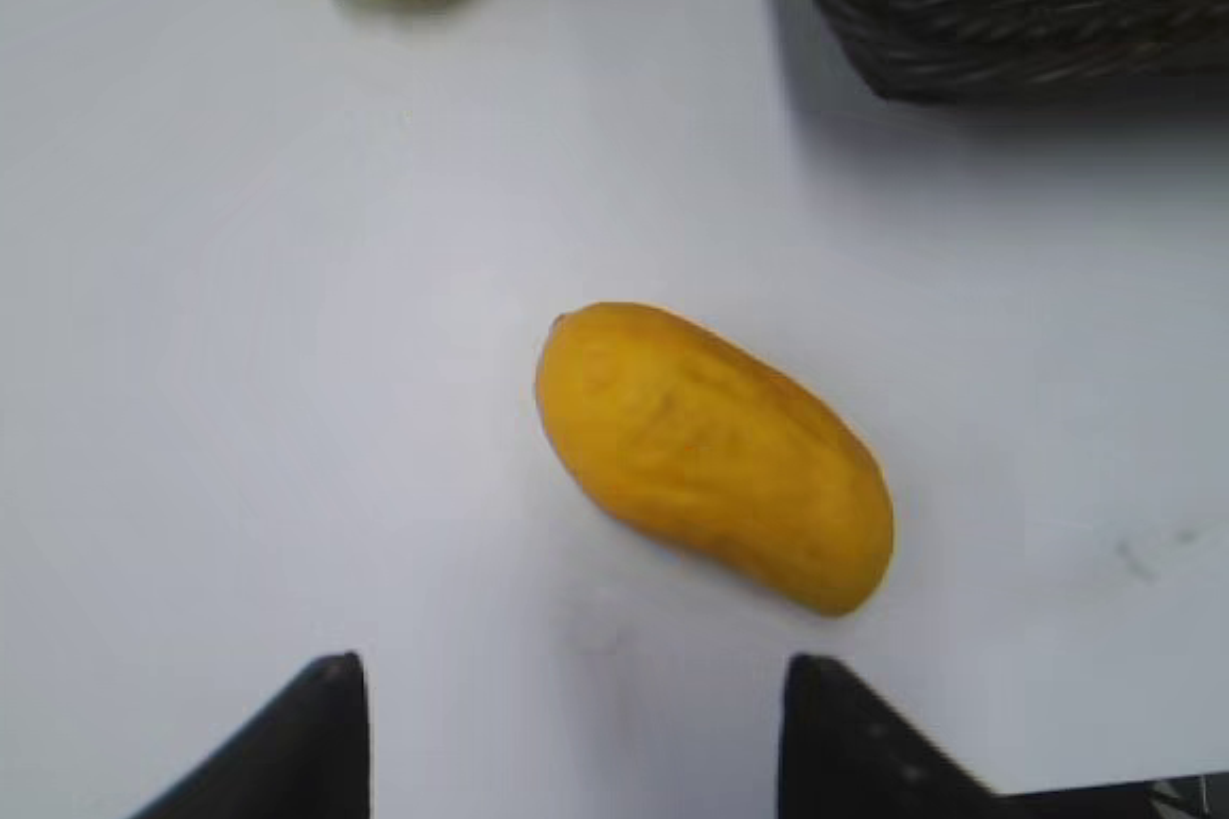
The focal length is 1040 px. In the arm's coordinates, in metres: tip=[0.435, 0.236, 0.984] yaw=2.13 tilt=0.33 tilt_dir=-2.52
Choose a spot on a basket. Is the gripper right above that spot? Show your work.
Basket: at (923, 37)
Going straight down, the gripper lands at: (578, 530)
Error right in the picture: about 0.079 m
Error up in the picture: about 0.125 m
Picture right, in the arm's axes = (cos(yaw), sin(yaw)) = (cos(2.13), sin(2.13)) = (-0.531, 0.848)
Picture up, in the arm's axes = (-sin(yaw), cos(yaw)) = (-0.848, -0.531)
Move = error right * picture right + error up * picture up = 0.079 * (-0.531, 0.848) + 0.125 * (-0.848, -0.531) = (-0.148, 0.001) m
Goal = tip + move = (0.435, 0.236) + (-0.148, 0.001) = (0.287, 0.237) m
Distance to move = sqrt((-0.148)^2 + 0.001^2) = 0.148 m
Lined up (within 0.02 m)? 0.148 >= 0.02, so no
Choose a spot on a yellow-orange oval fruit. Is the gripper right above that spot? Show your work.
Yellow-orange oval fruit: at (687, 437)
Going straight down, the gripper lands at: (578, 530)
Error right in the picture: about 0.030 m
Error up in the picture: about 0.032 m
Picture right, in the arm's axes = (cos(yaw), sin(yaw)) = (cos(2.13), sin(2.13)) = (-0.531, 0.848)
Picture up, in the arm's axes = (-sin(yaw), cos(yaw)) = (-0.848, -0.531)
Move = error right * picture right + error up * picture up = 0.030 * (-0.531, 0.848) + 0.032 * (-0.848, -0.531) = (-0.043, 0.008) m
Goal = tip + move = (0.435, 0.236) + (-0.043, 0.008) = (0.392, 0.244) m
Distance to move = sqrt((-0.043)^2 + 0.008^2) = 0.044 m
Lined up (within 0.02 m)? 0.044 >= 0.02, so no
